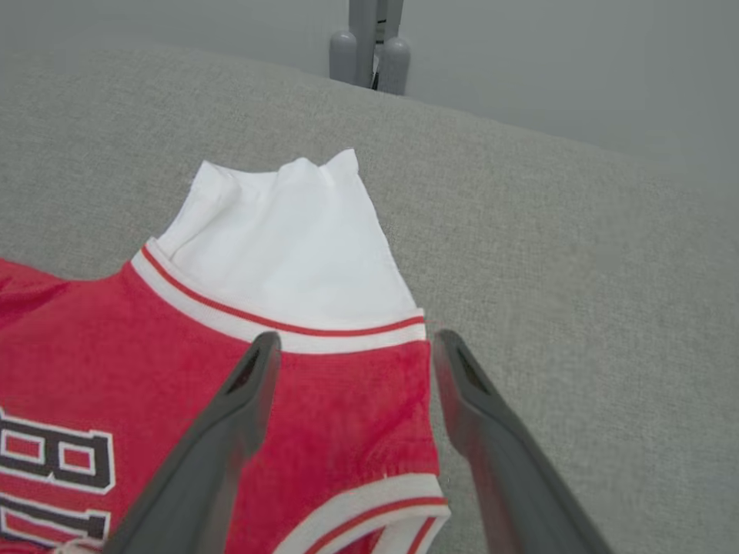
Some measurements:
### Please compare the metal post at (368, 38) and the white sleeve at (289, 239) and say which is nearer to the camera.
The white sleeve.

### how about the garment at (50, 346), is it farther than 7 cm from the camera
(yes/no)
Yes.

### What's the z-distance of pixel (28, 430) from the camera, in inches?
Approx. 6.2 in.

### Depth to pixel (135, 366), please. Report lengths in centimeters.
Approx. 17.1 cm.

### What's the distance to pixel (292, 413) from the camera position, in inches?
Approx. 6.4 in.

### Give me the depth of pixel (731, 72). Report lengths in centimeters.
Approx. 45.3 cm.

